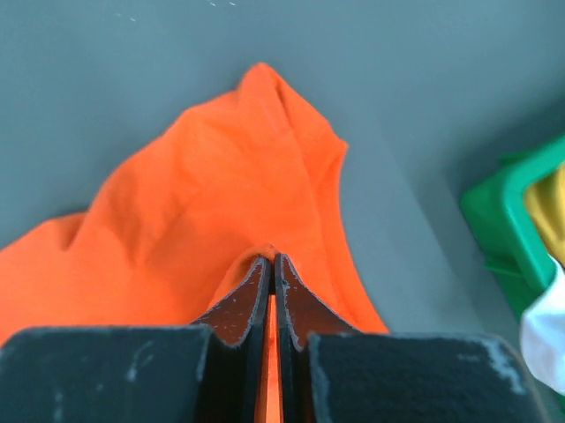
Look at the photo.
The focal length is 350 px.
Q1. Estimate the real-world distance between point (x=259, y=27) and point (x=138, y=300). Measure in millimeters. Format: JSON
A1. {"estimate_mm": 185}

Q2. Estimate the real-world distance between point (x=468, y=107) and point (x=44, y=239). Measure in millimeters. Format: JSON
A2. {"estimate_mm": 287}

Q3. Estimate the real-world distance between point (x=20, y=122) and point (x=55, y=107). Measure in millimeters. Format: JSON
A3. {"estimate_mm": 21}

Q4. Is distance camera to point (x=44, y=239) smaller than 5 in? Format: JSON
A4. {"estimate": false}

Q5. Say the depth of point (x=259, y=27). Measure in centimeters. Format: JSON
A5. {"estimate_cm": 22.1}

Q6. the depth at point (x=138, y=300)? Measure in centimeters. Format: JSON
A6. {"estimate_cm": 20.2}

